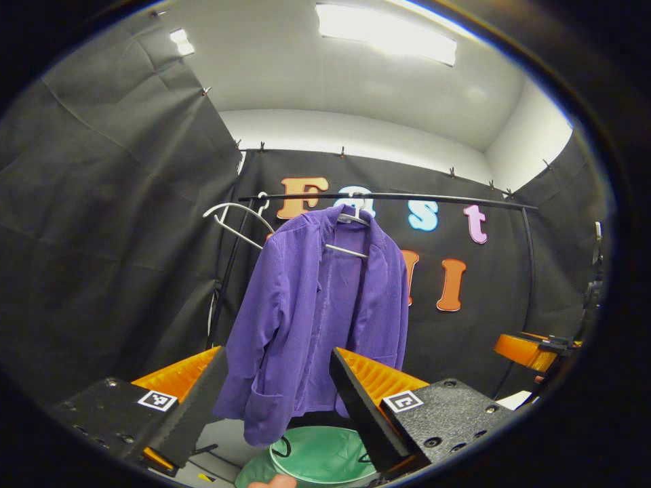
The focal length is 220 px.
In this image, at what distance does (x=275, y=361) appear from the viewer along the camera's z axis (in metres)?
0.39

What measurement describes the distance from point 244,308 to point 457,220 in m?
1.26

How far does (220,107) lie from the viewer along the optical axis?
195.5 centimetres

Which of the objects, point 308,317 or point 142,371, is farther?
point 142,371

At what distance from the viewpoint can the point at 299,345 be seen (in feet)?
1.32

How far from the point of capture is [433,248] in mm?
1083

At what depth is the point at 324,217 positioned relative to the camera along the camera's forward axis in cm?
52.0

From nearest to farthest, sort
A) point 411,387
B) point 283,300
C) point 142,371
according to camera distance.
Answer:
point 411,387, point 283,300, point 142,371

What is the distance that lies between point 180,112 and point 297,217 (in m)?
0.84

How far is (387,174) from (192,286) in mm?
1341

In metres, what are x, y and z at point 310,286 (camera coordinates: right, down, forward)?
(-0.029, 0.101, 0.447)

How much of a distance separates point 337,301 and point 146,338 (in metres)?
0.79

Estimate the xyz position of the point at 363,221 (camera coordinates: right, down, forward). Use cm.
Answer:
(10.1, -6.5, 56.6)

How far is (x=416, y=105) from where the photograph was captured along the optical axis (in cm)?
176.5

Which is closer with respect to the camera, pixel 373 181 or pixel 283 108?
pixel 373 181

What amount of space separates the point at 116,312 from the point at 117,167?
0.58 metres

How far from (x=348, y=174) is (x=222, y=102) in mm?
2058

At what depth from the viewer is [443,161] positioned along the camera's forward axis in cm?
201.4

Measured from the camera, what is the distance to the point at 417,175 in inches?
49.90

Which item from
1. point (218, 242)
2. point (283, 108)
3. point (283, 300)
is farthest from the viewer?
point (283, 108)

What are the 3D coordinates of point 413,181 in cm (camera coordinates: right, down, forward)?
(57.8, -44.2, 125.1)

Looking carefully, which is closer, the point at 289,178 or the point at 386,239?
the point at 386,239

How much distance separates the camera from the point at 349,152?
4.535ft
